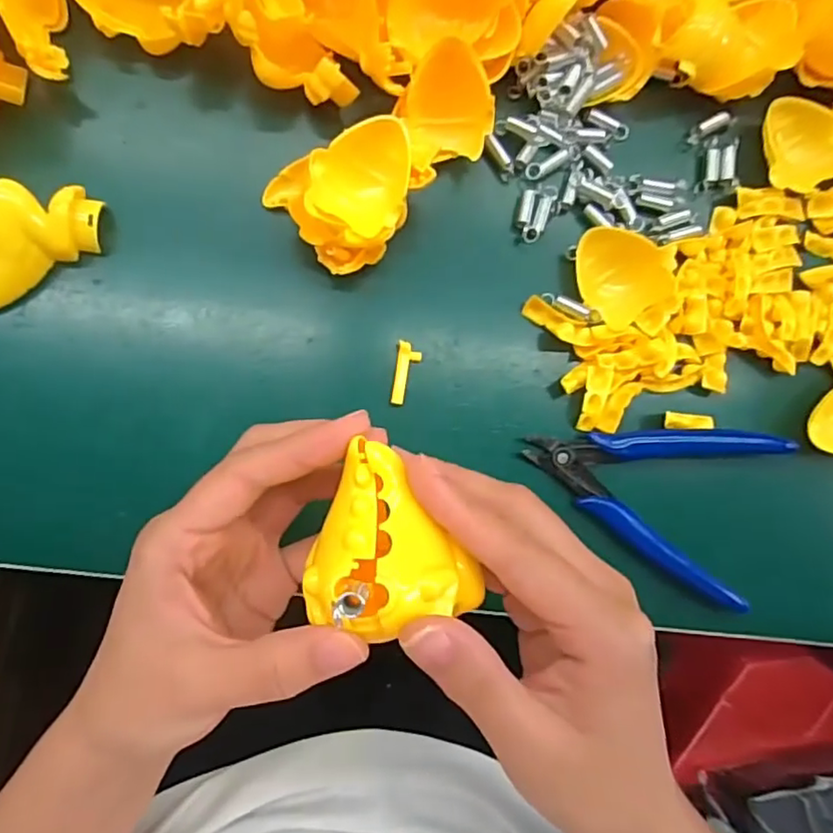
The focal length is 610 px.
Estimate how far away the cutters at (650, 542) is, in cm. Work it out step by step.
Edges: (520, 451), (797, 451)
Actual span ≈ 12.6 cm
Span in the image = 797 - 520 = 277 px
Depth = focal length * actual span / span in the image = 610 * 12.6 / 277 = 27.7 cm
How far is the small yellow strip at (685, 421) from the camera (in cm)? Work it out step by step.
Edges: (663, 420), (714, 423)
Actual span ≈ 2.4 cm
Span in the image = sqrt((714 - 663)^2 + (423 - 420)^2) = 51 px
Depth = focal length * actual span / span in the image = 610 * 2.4 / 51 = 28.7 cm
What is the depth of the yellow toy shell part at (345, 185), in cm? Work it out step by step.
Edges: (300, 237), (407, 132)
Actual span ≈ 6.4 cm
Span in the image = sqrt((407 - 300)^2 + (237 - 132)^2) = 150 px
Depth = focal length * actual span / span in the image = 610 * 6.4 / 150 = 26.0 cm
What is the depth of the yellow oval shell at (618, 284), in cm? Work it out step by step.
Edges: (617, 228), (617, 330)
Actual span ≈ 4.6 cm
Span in the image = 330 - 228 = 102 px
Depth = focal length * actual span / span in the image = 610 * 4.6 / 102 = 27.5 cm
